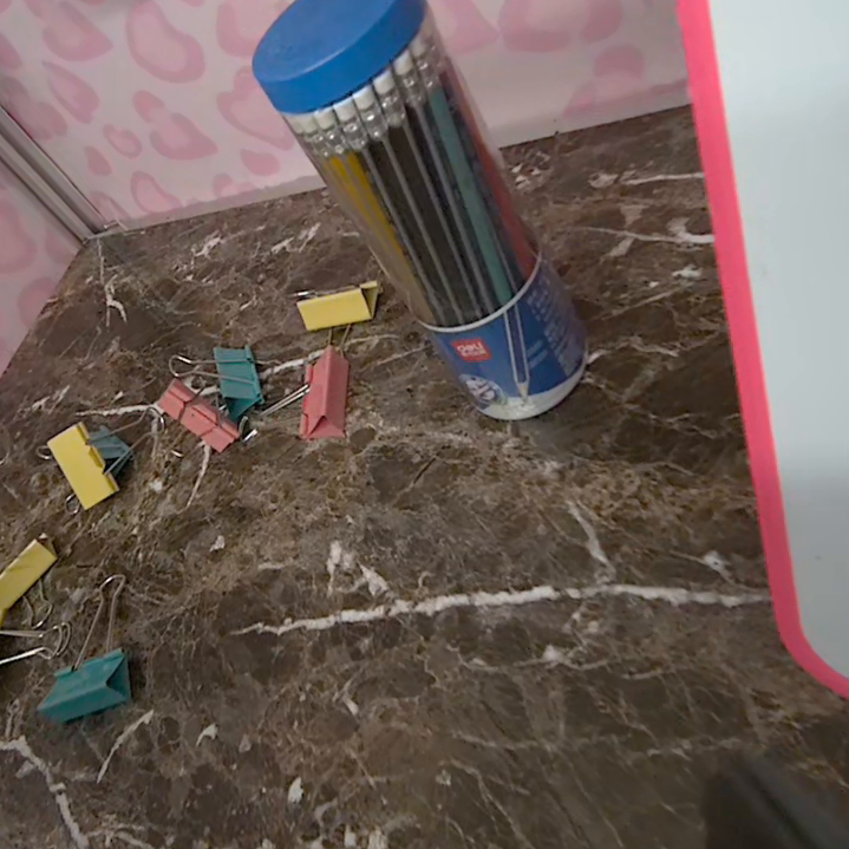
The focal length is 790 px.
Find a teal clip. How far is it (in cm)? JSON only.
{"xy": [93, 687], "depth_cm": 42.8}
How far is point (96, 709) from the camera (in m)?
0.437
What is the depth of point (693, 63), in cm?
16.6
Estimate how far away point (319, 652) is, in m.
0.384
